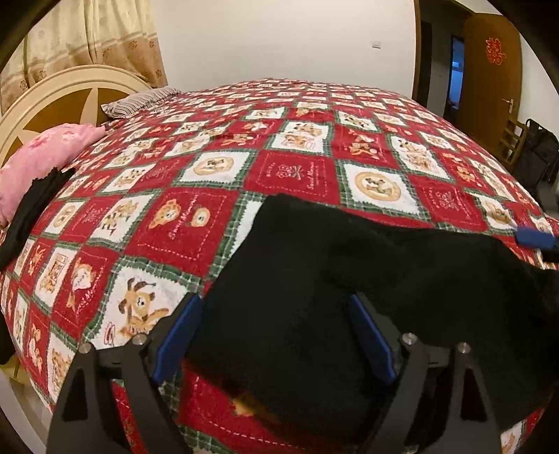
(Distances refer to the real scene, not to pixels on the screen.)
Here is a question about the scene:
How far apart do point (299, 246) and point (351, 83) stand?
2223mm

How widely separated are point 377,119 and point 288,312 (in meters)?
0.483

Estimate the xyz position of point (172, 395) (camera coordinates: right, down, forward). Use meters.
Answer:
(-0.057, 0.088, 0.086)

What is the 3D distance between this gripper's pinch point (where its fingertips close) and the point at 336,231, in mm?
57

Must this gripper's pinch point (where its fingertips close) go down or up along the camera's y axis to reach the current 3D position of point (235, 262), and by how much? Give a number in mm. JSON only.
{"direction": "up", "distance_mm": 20}

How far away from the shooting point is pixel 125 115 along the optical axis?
0.912 meters

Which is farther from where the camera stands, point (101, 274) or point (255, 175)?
point (255, 175)

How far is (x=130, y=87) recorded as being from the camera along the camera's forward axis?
107.1 centimetres

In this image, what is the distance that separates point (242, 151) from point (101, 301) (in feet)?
0.798

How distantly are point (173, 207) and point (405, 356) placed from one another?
0.213m

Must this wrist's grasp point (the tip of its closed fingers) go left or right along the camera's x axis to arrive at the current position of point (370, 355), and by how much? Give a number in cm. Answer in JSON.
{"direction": "right", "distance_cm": 4.2}

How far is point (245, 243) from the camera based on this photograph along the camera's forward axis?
13.8 centimetres

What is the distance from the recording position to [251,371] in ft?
0.291

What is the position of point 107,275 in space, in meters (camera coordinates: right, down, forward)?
(-0.143, 0.032, 0.141)

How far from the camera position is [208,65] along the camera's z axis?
4.814 feet

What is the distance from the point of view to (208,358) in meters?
0.096

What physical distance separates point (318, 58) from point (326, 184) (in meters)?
2.074

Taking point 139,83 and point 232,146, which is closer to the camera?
point 232,146

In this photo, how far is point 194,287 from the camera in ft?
0.438

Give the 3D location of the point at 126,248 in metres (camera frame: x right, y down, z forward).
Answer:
(-0.134, 0.009, 0.161)

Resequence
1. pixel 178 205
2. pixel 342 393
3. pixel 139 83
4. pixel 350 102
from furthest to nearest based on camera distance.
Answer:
1. pixel 139 83
2. pixel 350 102
3. pixel 178 205
4. pixel 342 393

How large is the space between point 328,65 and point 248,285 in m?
2.212

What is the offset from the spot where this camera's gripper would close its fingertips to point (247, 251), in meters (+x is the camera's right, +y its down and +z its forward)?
(-0.016, -0.027, 0.003)

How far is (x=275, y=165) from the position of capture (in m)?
0.238

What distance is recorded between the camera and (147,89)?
48.98 inches

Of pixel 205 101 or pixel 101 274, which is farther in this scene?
pixel 205 101

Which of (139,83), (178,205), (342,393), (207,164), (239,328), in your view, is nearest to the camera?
(342,393)
